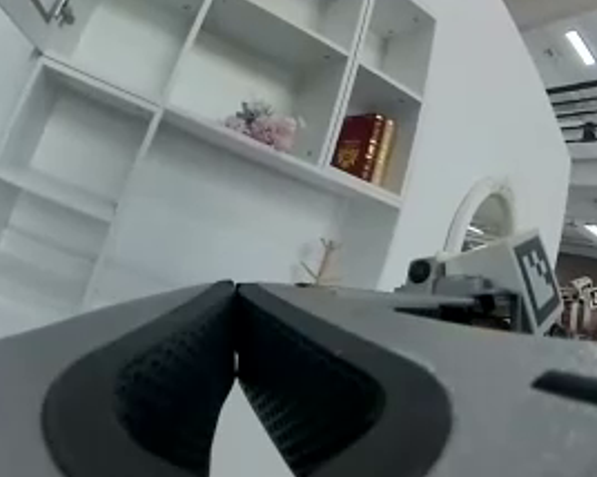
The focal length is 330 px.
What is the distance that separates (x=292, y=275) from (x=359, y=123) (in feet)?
1.703

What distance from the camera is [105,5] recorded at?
64.1 centimetres

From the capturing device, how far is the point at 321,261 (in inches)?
45.29

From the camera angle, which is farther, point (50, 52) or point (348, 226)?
point (348, 226)

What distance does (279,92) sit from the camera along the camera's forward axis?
3.112ft

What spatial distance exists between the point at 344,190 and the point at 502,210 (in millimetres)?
1174

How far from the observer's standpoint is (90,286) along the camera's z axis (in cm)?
62.1

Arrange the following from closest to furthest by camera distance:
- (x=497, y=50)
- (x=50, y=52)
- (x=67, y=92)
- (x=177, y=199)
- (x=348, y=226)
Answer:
(x=50, y=52), (x=67, y=92), (x=177, y=199), (x=348, y=226), (x=497, y=50)

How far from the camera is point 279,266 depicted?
3.543 feet

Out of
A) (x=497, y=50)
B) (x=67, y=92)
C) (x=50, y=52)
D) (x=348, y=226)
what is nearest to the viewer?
(x=50, y=52)

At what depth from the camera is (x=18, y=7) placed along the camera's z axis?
0.296 m

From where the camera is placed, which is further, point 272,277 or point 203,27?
point 272,277

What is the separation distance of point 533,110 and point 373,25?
133.3cm

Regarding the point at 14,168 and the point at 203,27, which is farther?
the point at 203,27

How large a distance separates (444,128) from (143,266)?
125.8 cm

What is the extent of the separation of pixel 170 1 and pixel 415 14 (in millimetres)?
786

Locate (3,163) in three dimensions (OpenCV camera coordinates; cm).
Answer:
(-57.5, -10.6, 49.9)

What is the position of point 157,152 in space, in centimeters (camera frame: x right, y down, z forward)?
(-37.6, -21.6, 82.5)

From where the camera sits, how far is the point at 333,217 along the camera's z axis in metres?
1.135

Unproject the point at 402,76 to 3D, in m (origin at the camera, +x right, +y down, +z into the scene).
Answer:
(0.357, -0.501, 1.008)

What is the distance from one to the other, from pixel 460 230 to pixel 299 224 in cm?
79.8

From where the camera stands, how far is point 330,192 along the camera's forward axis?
3.644ft

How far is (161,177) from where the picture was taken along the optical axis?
2.780 feet
